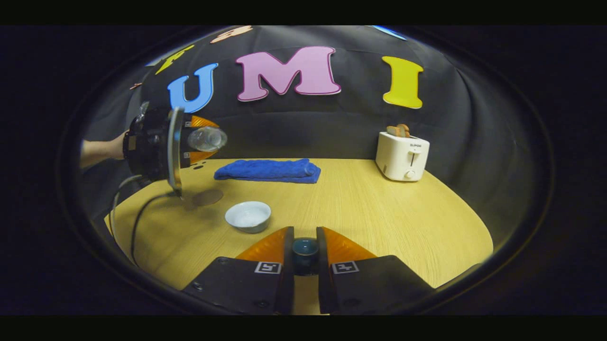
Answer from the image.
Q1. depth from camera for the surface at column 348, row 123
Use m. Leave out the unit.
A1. 0.530

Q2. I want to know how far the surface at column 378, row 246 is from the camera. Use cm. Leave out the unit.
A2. 21.9

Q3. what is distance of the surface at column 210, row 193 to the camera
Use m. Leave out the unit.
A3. 0.421

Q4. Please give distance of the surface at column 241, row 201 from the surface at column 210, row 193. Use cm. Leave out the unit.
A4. 13.0

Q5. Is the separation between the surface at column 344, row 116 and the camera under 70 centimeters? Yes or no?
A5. yes

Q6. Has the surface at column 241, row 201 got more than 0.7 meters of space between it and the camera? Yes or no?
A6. no

